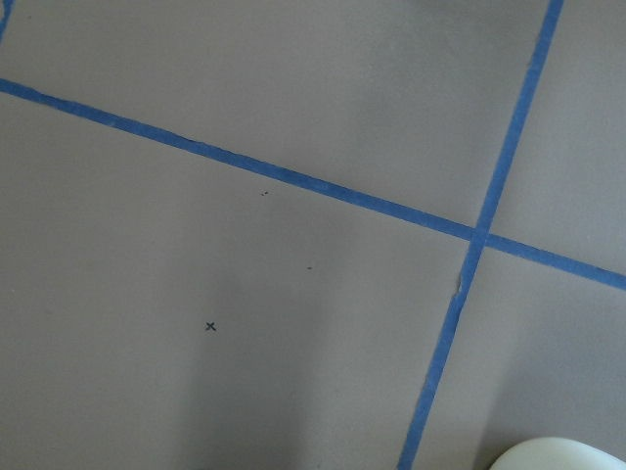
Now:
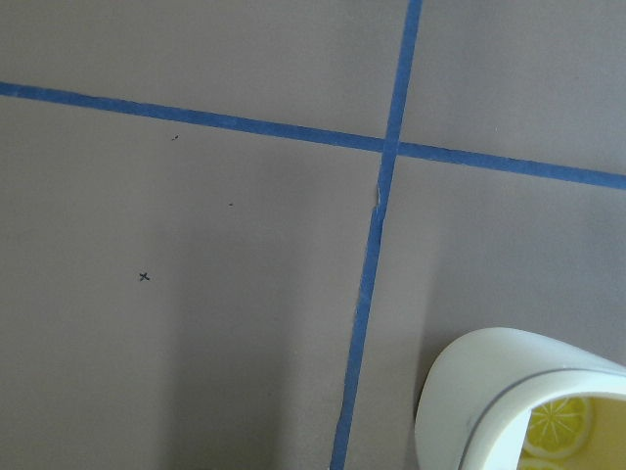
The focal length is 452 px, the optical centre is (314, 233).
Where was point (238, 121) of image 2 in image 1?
[330, 187]
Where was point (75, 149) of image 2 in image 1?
[164, 188]
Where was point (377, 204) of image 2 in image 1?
[457, 291]
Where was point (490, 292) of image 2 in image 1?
[559, 399]
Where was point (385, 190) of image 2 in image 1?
[468, 279]
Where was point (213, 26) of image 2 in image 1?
[320, 90]
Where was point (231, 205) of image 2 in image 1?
[310, 268]
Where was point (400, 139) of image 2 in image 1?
[490, 231]
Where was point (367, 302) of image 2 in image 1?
[432, 389]
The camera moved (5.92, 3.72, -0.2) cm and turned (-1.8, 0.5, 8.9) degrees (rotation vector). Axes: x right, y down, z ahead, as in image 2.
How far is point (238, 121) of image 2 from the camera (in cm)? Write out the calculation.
Match in image 1: (330, 187)
Lens distortion: small
With the camera's turn undone = (330, 187) rotated by (1.8, -0.5, -8.9) degrees = (318, 171)
Shift in x = 318 - 238 = 80 px
Pixels from centre = 318 - 314 = 4 px
Depth = (focal length × move right - pixels from centre × move ahead) / shift = (452 × 5.92 - 4 × (-0.2)) / 80 = (2675.84 - (-0.8)) / 80 = 2676.64 / 80 = 33.5 cm
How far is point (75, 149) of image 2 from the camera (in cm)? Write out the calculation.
Match in image 1: (164, 188)
Lens distortion: small
With the camera's turn undone = (164, 188) rotated by (1.8, -0.5, -8.9) degrees = (153, 198)
Shift in x = 153 - 75 = 78 px
Pixels from centre = 153 - 314 = -161 px
Depth = (focal length × move right - pixels from centre × move ahead) / shift = (452 × 5.92 - (-161) × (-0.2)) / 78 = (2675.84 - 32.2) / 78 = 2643.64 / 78 = 33.9 cm
